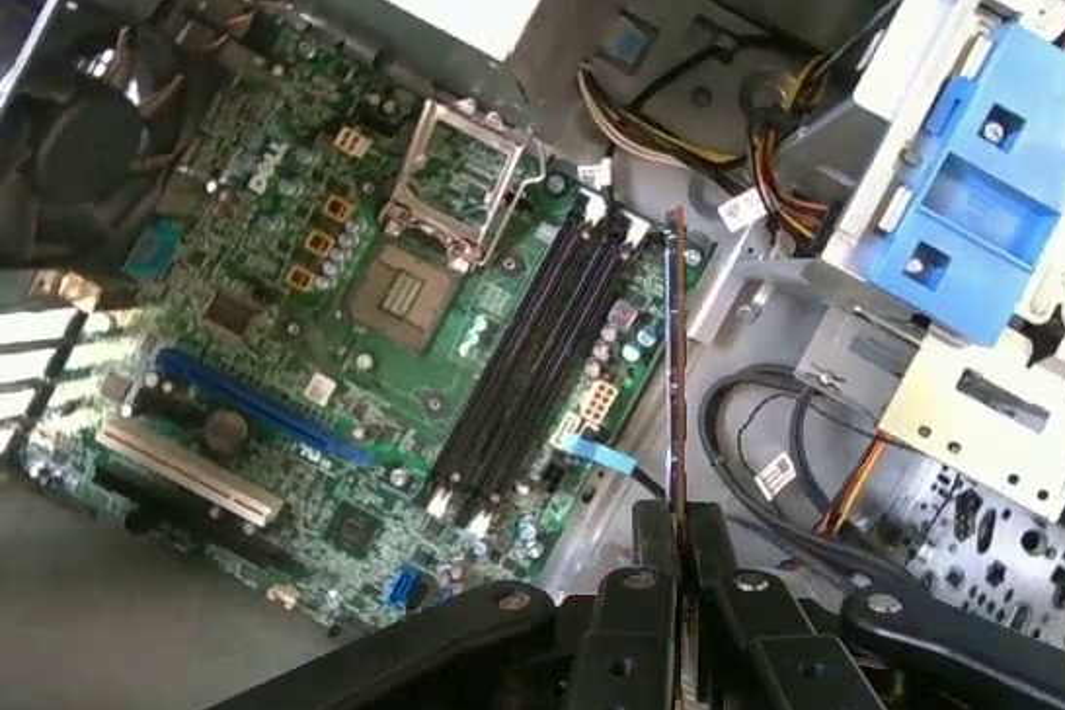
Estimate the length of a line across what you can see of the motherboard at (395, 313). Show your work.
Physical span ≈ 25.1 cm
Edge pixels: (258, 590), (493, 118)
Span in pixels = √((493 − 258)² + (590 − 118)²) = 527 px
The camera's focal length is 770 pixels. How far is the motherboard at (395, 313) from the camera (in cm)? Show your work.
Distance = focal length × physical span ÷ span in pixels = 770 × 25.1 ÷ 527 = 36.7 cm
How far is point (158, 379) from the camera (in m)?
0.359
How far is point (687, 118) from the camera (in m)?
0.373
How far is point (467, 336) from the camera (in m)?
0.360
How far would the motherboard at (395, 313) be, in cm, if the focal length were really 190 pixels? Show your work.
Distance = focal length × physical span ÷ span in pixels = 190 × 25.1 ÷ 527 = 9.0 cm
